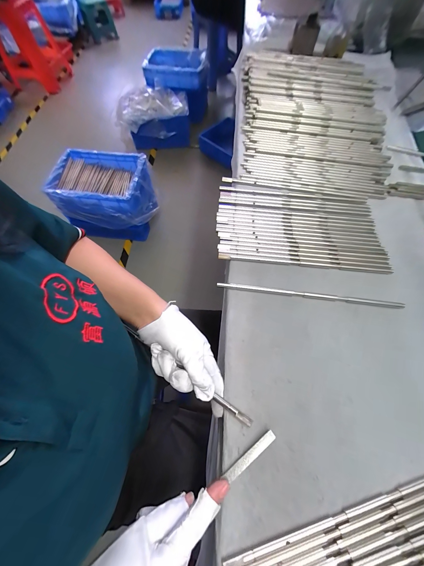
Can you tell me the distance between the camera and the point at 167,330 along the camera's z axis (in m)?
0.274

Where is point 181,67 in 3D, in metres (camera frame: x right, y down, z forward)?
(-0.181, -1.271, 1.330)

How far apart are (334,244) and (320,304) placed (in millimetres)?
105

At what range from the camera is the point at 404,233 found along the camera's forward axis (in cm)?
36.1

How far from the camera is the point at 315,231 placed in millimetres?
362

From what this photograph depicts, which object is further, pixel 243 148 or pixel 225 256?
pixel 243 148

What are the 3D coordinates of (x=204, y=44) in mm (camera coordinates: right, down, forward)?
(-47, -1548, 1459)

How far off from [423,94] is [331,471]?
79.5 centimetres

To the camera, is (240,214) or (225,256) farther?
(240,214)

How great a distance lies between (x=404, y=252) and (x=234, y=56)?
1833 millimetres

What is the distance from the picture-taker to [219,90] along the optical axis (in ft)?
5.803

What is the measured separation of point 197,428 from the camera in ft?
1.271

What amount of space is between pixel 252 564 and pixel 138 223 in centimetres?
108.7

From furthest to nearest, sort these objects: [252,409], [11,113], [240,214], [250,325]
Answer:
[11,113] → [240,214] → [250,325] → [252,409]

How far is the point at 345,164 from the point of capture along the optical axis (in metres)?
0.422

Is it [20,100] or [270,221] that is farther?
[20,100]

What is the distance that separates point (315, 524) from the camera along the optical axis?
0.212 m

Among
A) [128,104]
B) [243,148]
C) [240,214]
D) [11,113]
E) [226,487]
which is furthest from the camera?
[11,113]

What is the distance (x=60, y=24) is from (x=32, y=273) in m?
2.614

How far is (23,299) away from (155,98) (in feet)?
5.144

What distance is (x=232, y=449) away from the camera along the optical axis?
0.782 feet

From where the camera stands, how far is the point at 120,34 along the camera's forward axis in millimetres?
1824

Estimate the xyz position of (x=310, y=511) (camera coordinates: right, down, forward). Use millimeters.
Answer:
(95, 219, 216)
